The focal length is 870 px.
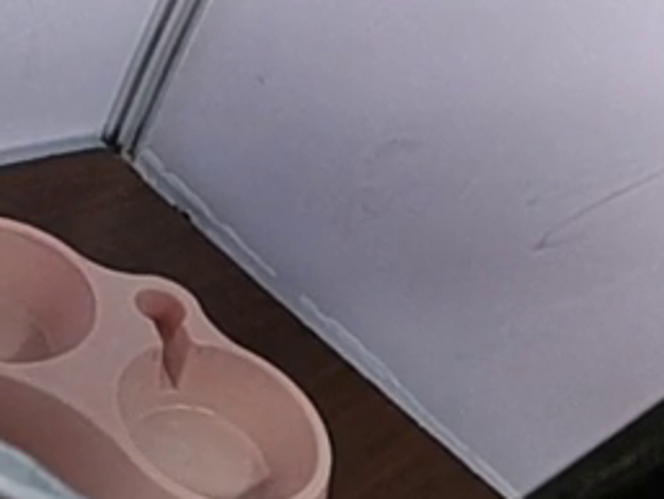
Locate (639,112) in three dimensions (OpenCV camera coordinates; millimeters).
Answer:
(212, -102, 584)

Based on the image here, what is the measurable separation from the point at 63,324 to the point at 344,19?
33.2 centimetres

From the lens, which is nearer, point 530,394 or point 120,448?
point 120,448

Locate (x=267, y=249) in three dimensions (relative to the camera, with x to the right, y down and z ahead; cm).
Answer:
(-5.6, 0.0, 76.5)

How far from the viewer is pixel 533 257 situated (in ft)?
2.108

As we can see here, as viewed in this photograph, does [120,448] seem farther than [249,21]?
No

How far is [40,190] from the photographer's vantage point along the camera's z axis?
679 millimetres

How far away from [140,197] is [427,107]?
249 mm

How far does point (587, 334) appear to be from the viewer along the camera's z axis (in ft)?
2.062

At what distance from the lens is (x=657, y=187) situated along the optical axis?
58.5 cm

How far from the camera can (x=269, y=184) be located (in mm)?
753

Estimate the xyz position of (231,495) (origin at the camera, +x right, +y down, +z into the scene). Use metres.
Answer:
(-0.061, 0.140, 0.492)

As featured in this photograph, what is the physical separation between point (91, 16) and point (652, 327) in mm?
513

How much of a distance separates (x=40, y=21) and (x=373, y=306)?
359 mm

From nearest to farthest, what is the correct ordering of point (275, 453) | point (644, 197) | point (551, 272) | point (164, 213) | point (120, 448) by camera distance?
point (120, 448) → point (275, 453) → point (644, 197) → point (551, 272) → point (164, 213)

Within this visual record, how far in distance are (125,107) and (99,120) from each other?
27 mm

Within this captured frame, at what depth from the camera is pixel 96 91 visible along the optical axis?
30.16 inches

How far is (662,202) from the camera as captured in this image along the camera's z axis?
58.5 centimetres

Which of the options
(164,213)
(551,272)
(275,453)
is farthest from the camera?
(164,213)

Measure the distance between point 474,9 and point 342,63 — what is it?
0.391 feet

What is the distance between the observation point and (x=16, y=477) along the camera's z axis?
0.302ft

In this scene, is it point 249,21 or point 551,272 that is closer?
point 551,272

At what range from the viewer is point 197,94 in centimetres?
77.8
